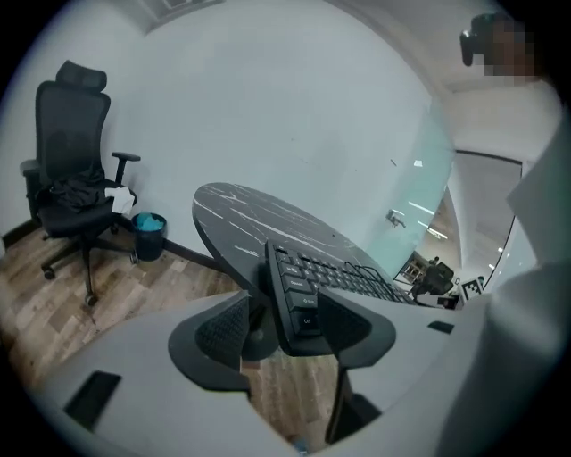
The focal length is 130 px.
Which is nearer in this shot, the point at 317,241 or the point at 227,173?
the point at 317,241

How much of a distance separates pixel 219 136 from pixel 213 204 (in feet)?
2.104

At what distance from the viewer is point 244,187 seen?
0.622 metres

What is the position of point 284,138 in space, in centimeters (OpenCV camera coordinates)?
(0.6, -50.8, 70.9)

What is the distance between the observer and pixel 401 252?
119.2 centimetres

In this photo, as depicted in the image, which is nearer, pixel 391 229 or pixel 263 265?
pixel 263 265

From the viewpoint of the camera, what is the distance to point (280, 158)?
750 millimetres

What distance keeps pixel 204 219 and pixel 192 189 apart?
28.37 inches

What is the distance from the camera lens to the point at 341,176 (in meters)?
0.836

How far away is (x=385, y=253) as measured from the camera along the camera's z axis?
1.155 m

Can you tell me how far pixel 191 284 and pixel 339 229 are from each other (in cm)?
111.9

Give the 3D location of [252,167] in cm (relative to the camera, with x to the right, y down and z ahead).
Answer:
(-17.8, -34.2, 74.6)

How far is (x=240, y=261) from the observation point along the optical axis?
6.39 inches

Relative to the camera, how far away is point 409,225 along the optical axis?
1.089 metres

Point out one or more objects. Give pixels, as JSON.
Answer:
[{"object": "looped cable", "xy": [363, 270]}]

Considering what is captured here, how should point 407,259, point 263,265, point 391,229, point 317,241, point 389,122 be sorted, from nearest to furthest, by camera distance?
point 263,265 < point 317,241 < point 389,122 < point 391,229 < point 407,259

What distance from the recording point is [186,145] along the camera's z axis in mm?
631

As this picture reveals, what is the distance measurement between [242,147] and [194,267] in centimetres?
88.5
